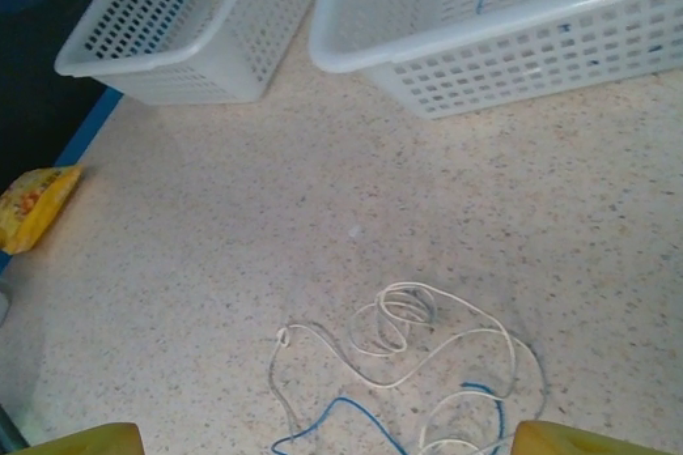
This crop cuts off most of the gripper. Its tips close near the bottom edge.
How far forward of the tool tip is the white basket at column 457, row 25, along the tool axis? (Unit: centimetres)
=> 22 centimeters
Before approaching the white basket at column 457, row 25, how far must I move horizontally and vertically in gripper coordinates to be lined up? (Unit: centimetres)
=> right by 7 centimeters, up by 6 centimeters
